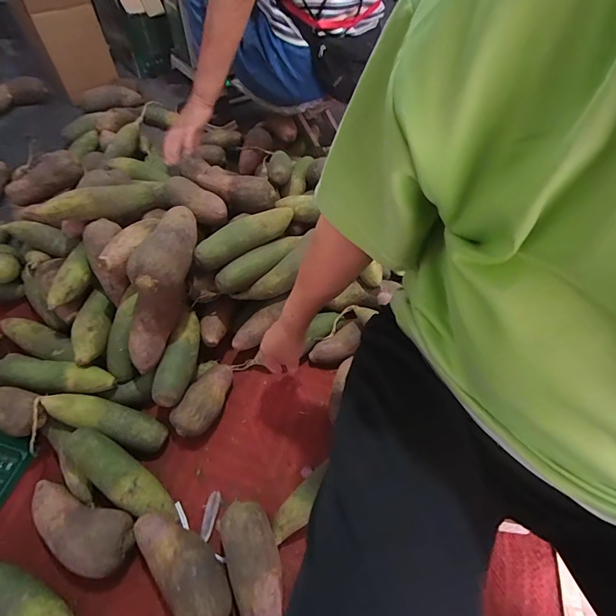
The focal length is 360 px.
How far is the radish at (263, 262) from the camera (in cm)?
67.6
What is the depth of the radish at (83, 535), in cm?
52.0
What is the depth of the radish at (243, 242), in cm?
67.0
